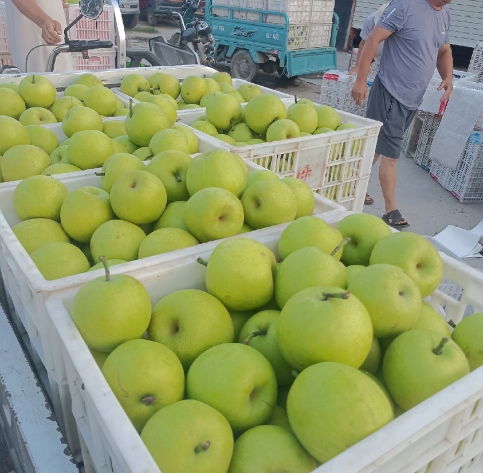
1. Is point (x=140, y=394) or the white plastic crate at (x=319, y=158) the nearer one?
point (x=140, y=394)
2. Would point (x=165, y=244) be more than 10ft from the camera in this shot?
nope
3. Which object has the greater depth, point (x=317, y=259) or point (x=95, y=29)?
point (x=95, y=29)
4. What distance separates the white plastic crate at (x=319, y=158) from point (x=95, y=29)? No need to be exact.
approx. 4ft
5. Give an estimate of the distance between point (x=165, y=244) and point (x=140, y=394). No need to be exact.
approx. 1ft
